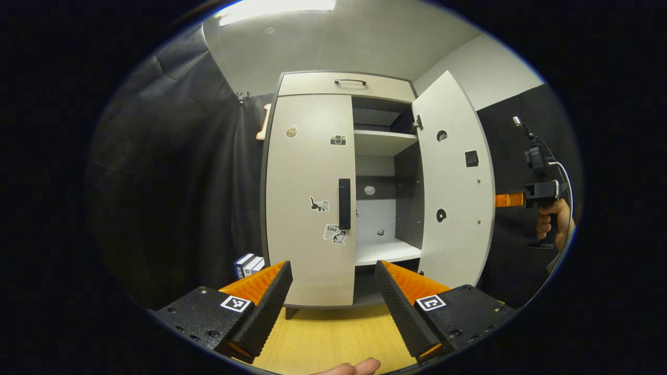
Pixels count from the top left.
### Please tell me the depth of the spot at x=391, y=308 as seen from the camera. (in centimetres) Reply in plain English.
That's 8.7 centimeters.

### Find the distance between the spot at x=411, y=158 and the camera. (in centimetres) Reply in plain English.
About 57.5 centimeters from the camera.

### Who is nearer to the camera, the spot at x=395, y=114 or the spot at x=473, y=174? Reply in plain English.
Looks like the spot at x=473, y=174.

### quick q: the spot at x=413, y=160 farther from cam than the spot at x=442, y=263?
yes

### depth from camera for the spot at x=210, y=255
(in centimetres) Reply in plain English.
The camera is 58.1 centimeters from the spot at x=210, y=255.

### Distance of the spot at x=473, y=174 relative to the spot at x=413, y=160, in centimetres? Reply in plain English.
Close to 30.6 centimeters.

